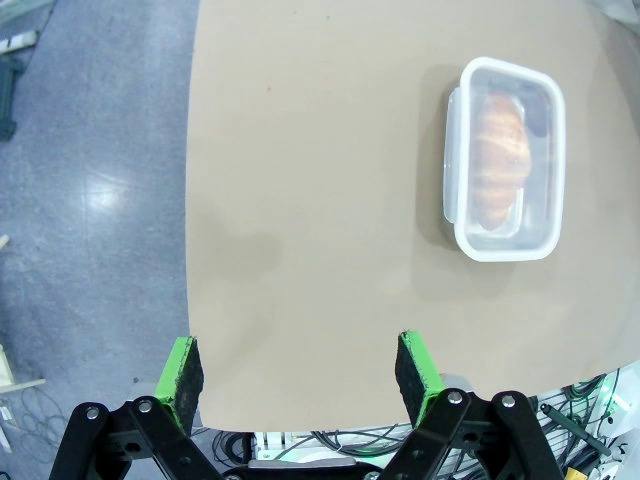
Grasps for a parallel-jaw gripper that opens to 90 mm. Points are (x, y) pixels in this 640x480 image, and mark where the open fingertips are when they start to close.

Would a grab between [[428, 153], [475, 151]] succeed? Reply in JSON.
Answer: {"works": true}

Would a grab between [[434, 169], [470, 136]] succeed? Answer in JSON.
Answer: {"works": false, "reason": "off_balance"}

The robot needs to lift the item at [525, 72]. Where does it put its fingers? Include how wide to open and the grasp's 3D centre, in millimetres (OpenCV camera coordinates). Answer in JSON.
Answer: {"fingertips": [[429, 160], [474, 157]], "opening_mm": 54, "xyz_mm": [137, -89, 351]}

